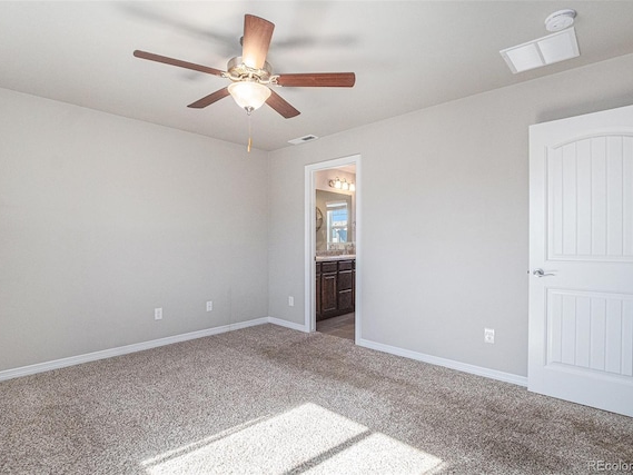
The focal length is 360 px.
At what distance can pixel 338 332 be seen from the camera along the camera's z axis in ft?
15.0

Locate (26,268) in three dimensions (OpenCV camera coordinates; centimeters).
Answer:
(-252, 27, 300)

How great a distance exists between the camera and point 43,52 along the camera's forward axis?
235 centimetres

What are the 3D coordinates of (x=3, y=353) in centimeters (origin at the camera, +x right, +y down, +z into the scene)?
(-261, 97, 289)

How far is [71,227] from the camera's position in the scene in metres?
3.26

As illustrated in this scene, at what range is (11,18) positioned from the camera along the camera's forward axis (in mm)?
1985

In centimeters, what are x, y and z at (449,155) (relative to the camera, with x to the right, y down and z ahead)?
(123, -76, 334)

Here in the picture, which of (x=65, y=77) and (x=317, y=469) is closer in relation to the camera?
(x=317, y=469)

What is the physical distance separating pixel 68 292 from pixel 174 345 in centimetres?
121

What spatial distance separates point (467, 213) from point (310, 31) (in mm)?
2028

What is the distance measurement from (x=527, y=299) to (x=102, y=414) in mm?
3243

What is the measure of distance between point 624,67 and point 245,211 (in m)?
3.89

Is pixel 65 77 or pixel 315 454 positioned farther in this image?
pixel 65 77

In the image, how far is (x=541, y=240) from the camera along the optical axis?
2.74 meters

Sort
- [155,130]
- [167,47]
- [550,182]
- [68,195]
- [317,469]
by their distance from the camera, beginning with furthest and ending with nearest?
[155,130] > [68,195] > [550,182] > [167,47] > [317,469]

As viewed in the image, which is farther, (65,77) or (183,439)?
(65,77)

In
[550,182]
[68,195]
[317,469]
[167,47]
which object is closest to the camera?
[317,469]

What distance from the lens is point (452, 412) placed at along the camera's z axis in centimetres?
245

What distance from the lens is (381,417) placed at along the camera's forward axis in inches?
92.7

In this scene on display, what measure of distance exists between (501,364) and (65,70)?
413cm

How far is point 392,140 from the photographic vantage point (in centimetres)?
374

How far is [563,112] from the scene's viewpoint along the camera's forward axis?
277cm

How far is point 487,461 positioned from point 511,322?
137 centimetres
